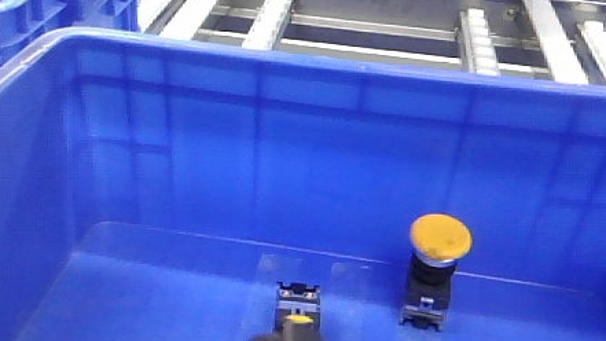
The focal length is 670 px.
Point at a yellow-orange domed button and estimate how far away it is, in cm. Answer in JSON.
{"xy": [439, 234], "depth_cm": 41.7}
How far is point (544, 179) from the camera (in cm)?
44.0
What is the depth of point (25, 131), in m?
0.410
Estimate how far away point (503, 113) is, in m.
0.420
